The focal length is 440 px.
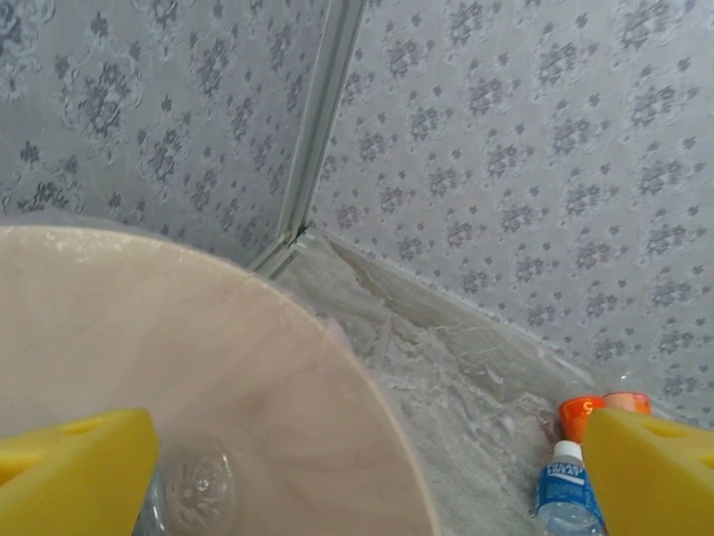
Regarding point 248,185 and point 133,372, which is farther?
point 248,185

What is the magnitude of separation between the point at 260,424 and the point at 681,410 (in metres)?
0.741

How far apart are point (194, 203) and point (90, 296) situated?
26.3 cm

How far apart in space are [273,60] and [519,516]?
56.0 centimetres

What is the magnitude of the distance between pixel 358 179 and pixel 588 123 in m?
0.321

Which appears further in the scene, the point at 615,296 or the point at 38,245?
the point at 615,296

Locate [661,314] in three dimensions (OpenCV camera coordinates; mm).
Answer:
(425, 65, 616)

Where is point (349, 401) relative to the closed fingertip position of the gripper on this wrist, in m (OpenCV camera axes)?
(-0.007, 0.021, 0.091)

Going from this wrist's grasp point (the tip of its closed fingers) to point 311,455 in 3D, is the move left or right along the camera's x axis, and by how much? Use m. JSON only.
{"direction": "left", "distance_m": 0.025}

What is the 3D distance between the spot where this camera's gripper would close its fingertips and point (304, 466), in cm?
12.8

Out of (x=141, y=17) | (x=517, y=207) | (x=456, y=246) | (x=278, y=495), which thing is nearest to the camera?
(x=278, y=495)

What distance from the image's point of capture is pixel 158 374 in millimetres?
236

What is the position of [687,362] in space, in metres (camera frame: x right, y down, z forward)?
(0.481, 0.139, 0.640)

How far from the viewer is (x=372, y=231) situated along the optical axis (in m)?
0.723

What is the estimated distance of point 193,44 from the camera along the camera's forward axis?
342 millimetres

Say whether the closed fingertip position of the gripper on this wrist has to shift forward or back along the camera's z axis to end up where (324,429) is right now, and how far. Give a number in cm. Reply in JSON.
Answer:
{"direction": "forward", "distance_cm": 10.2}

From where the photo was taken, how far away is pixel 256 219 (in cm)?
63.1

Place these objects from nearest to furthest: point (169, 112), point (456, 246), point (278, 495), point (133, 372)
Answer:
point (278, 495)
point (133, 372)
point (169, 112)
point (456, 246)

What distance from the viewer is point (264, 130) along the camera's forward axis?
0.524 meters

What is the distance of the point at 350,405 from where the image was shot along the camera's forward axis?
18.3 cm

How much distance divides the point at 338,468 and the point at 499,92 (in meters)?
0.499

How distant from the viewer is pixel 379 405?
0.173m

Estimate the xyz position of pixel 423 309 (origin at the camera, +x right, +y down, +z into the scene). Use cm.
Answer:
(9.3, 6.3, 66.8)

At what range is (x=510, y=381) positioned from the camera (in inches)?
24.19

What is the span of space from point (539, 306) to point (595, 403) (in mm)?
177

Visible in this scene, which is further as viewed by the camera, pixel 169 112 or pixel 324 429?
pixel 169 112

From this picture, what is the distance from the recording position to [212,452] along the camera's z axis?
0.237 m
